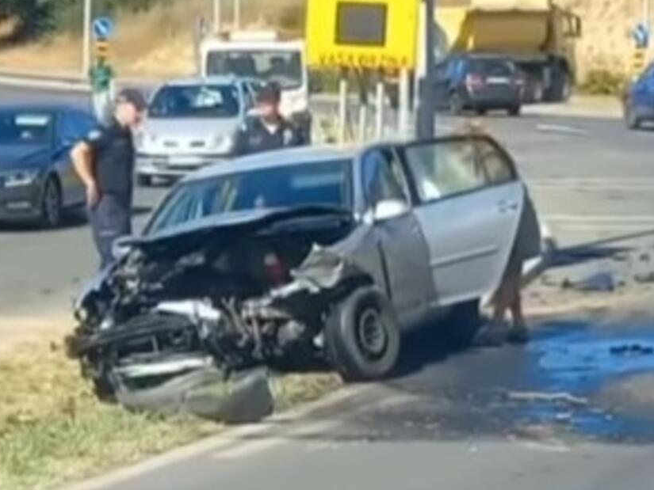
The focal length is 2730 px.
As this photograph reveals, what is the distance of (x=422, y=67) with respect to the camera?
25957mm

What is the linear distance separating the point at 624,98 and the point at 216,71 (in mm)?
21631

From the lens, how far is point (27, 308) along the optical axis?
2267 cm

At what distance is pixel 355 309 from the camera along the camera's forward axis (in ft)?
56.1

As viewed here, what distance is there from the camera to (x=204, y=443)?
48.5ft

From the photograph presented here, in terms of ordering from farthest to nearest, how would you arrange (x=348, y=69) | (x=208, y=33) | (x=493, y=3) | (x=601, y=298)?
1. (x=493, y=3)
2. (x=208, y=33)
3. (x=348, y=69)
4. (x=601, y=298)

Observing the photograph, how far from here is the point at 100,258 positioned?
2354cm

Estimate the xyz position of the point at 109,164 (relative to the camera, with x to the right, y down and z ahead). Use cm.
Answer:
(-165, -62, 2083)

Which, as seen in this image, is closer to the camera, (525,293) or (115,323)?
(115,323)

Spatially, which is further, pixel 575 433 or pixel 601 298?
pixel 601 298

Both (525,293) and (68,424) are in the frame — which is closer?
(68,424)

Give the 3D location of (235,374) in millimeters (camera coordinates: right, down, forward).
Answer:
(-547, 780, 16404)

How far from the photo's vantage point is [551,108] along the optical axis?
74767mm

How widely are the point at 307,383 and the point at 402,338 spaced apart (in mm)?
1561

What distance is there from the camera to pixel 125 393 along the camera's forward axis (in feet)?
53.5

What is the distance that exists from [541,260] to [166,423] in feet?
22.7

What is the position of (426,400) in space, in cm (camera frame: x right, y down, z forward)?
(60, 94, 1639)

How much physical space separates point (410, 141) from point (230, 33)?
36.6 meters

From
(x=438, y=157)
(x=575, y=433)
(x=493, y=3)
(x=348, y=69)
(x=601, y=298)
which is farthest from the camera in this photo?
(x=493, y=3)

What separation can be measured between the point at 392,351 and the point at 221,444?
2870mm

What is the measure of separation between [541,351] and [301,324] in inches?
104

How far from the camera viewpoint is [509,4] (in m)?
79.1

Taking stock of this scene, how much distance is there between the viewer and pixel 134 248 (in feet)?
57.1
